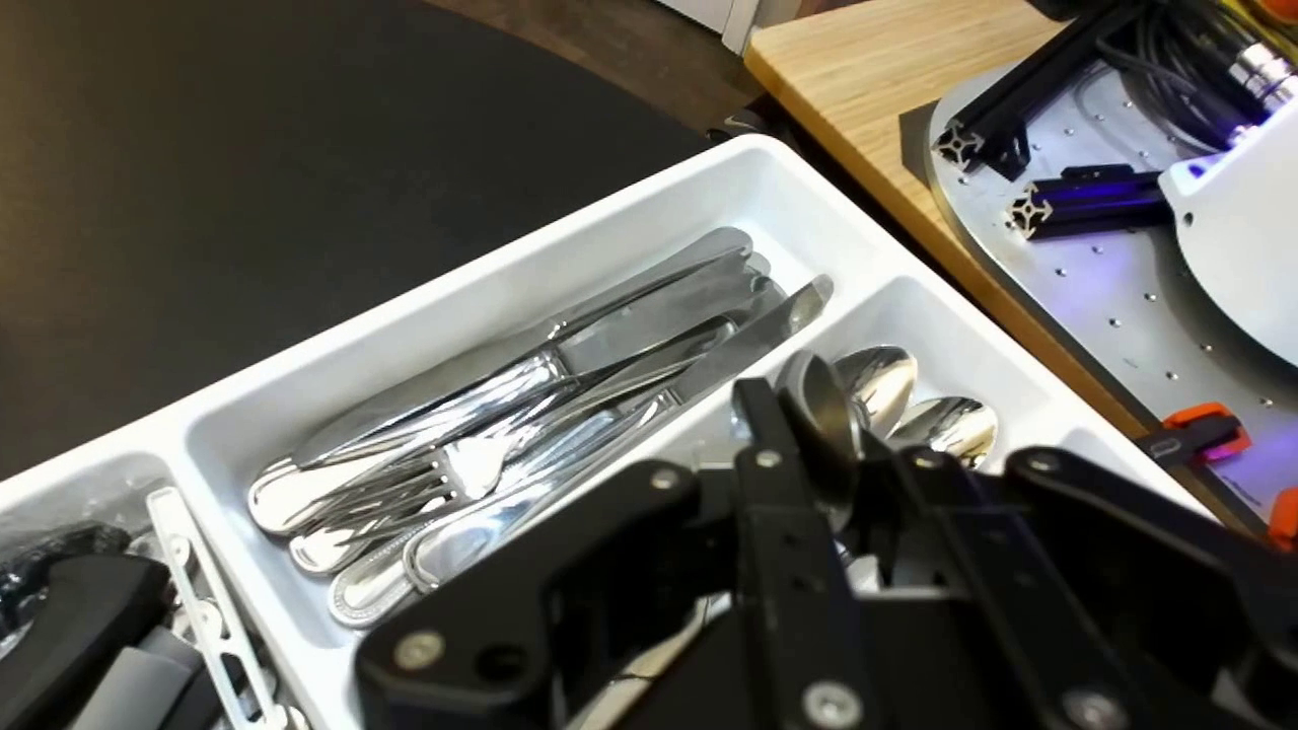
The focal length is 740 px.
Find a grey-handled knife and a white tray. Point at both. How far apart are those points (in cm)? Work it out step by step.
Grey-handled knife: at (412, 396), depth ~ 27.5 cm
White tray: at (745, 186), depth ~ 35.9 cm
Offset in the image plane ~ 16.6 cm
Depth offset = 35.9 - 27.5 = 8.4 cm
Total distance = sqrt(offset in the image plane**2 + depth offset**2) = sqrt(16.6**2 + 8.4**2) = 18.6 cm
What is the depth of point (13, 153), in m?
0.320
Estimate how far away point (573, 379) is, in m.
0.295
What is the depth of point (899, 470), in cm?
12.5
